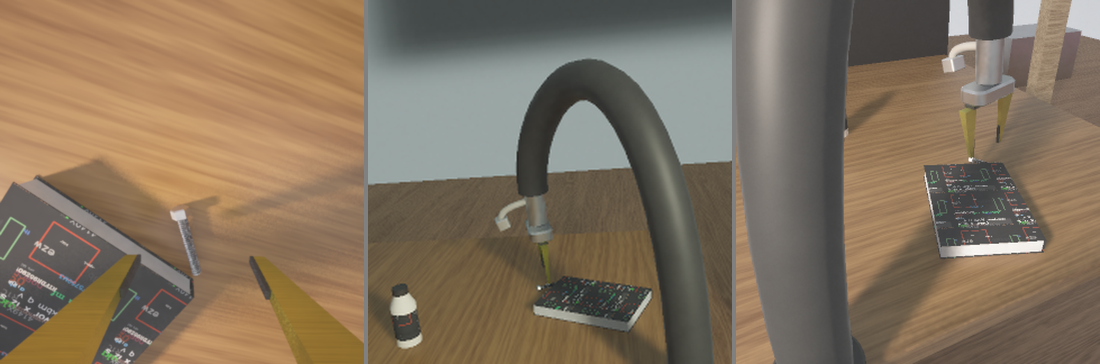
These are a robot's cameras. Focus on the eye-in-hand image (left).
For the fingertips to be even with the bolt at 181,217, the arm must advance 0.7 inches.
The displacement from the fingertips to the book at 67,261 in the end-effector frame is 3.4 inches left, 0.2 inches down and 0.2 inches forward.
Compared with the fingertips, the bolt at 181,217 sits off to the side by 0.4 inches left.
